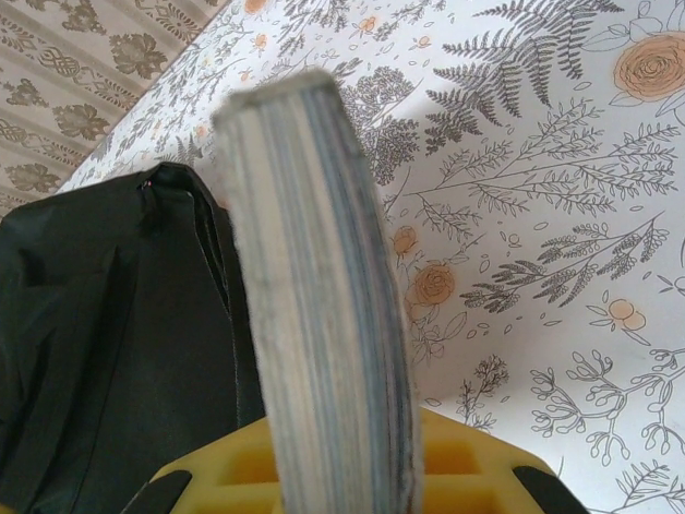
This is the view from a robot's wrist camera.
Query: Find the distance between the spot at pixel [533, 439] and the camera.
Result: It's about 22.3 centimetres away.
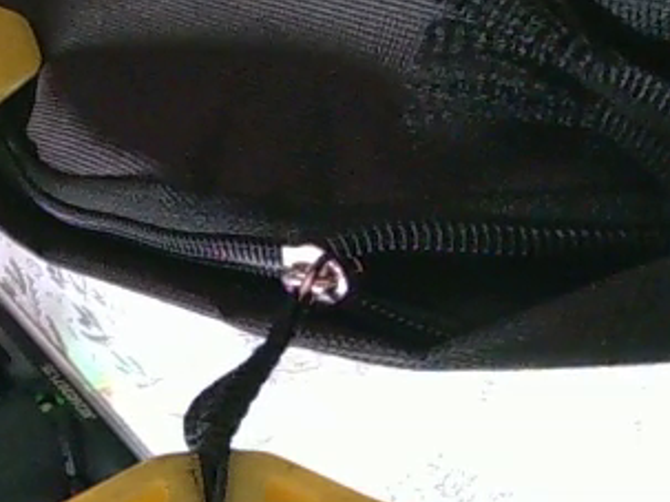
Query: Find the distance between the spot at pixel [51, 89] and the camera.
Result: It's about 20.8 centimetres away.
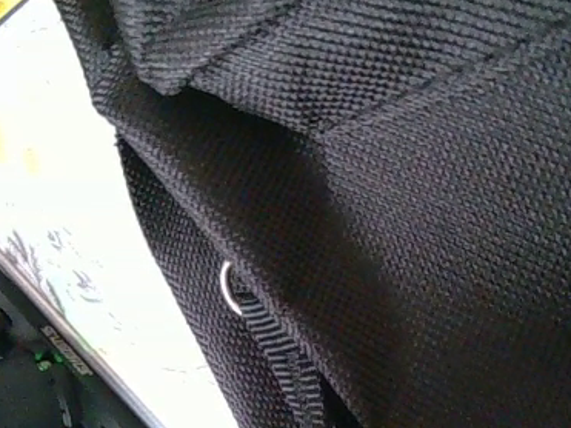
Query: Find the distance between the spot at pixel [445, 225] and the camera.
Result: It's about 7.8 centimetres away.
